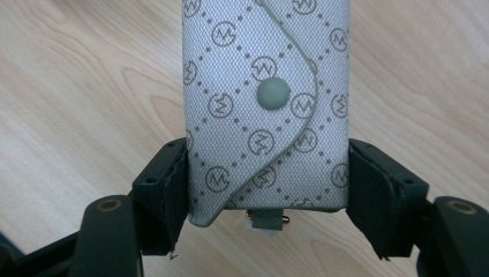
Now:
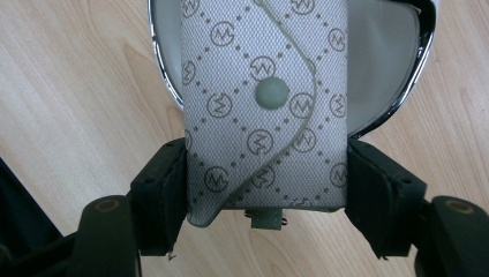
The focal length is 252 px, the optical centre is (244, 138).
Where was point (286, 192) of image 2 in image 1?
moved
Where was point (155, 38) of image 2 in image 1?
out of view
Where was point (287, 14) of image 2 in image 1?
moved
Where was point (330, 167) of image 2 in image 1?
moved
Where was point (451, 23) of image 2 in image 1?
out of view
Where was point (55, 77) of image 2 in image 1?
out of view
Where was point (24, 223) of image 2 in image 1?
out of view
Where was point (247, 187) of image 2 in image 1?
moved
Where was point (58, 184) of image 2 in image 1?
out of view
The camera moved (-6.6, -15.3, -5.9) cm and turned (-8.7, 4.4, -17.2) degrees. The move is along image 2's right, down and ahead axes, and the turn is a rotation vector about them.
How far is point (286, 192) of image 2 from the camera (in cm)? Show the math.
Match in image 1: it moved, so can't triangulate
Depth by eye: about 8.5 cm
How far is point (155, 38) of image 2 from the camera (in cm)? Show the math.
Match in image 1: out of view, so can't triangulate
Depth by eye: about 12.5 cm
